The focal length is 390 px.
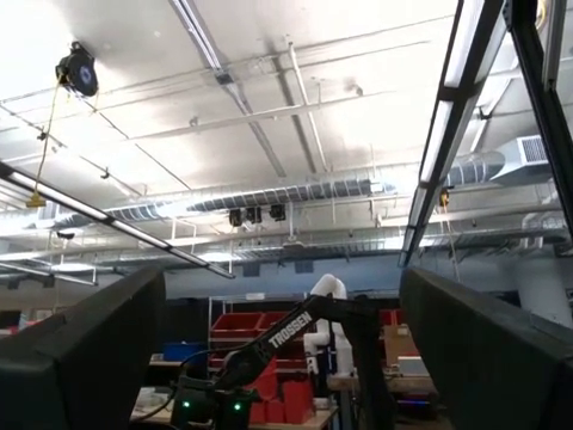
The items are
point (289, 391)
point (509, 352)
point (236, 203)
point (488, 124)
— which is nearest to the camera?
point (509, 352)

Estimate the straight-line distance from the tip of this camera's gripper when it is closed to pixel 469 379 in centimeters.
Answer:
4.8

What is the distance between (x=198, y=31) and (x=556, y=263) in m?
5.217

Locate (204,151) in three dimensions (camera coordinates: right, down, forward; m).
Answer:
(-0.815, -0.633, 3.785)

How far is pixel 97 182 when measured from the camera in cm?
424.7

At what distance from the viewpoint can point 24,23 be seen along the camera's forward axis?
2.286 meters

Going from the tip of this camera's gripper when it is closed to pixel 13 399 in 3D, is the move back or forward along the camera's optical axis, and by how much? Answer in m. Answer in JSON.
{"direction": "back", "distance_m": 0.064}

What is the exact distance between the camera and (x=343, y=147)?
3754 millimetres

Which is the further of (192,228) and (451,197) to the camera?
(192,228)

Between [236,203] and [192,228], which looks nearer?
[236,203]

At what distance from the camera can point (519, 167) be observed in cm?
351.3

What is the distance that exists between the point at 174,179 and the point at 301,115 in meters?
1.765

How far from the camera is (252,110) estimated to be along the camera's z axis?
3.219 metres

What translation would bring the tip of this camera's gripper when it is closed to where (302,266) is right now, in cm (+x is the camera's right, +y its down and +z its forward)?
(21.5, 71.6, 540.6)

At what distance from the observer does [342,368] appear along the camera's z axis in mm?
2310

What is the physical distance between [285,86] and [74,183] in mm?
2820

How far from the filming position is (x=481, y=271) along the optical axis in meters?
5.269

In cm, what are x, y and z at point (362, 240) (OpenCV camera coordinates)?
(96.6, 33.2, 508.6)

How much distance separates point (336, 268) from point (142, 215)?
269.1 centimetres

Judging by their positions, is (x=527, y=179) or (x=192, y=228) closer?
(x=527, y=179)

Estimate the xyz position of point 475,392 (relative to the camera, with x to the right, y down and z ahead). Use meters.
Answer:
(0.038, 0.036, 0.081)

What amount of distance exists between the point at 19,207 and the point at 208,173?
2.688m

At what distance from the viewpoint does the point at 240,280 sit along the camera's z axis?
5521 millimetres

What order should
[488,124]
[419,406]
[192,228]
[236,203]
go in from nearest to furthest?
[419,406] < [488,124] < [236,203] < [192,228]

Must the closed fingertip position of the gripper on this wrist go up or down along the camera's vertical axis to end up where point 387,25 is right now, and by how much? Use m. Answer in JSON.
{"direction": "up", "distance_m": 1.200}

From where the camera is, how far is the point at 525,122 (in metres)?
3.517

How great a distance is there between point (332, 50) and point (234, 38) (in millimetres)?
662
